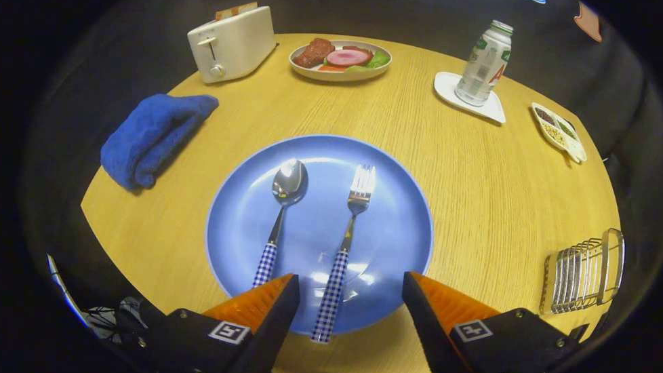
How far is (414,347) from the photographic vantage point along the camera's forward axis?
14.0cm

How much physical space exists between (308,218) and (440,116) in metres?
0.265

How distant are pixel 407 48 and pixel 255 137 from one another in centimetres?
51.3

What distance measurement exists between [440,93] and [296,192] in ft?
1.024

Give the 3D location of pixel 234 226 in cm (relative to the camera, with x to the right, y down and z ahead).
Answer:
(-9.7, 4.5, 20.4)

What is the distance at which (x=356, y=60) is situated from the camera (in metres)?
0.359

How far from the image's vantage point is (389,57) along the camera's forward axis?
0.372 metres

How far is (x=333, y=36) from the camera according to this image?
21.31 inches

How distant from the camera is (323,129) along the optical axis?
0.290 meters

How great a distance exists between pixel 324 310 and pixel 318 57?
47.4 centimetres

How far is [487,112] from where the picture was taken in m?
0.302

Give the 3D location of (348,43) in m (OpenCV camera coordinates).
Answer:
(0.028, -0.391, 0.423)

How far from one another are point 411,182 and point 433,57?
1.611ft

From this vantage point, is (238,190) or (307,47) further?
(307,47)

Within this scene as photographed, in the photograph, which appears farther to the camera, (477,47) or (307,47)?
(307,47)

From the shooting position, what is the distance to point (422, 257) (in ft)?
0.566

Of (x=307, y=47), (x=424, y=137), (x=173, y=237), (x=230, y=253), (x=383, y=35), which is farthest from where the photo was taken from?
(x=383, y=35)

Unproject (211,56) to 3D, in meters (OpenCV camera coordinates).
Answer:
(-0.246, -0.291, 0.316)

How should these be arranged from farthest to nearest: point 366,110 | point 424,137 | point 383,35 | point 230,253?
point 383,35, point 366,110, point 424,137, point 230,253

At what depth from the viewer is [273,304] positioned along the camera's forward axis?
0.104 metres

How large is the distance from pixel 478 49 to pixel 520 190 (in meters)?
0.262

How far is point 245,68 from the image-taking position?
37.1 cm

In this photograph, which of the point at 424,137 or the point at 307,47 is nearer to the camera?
the point at 424,137
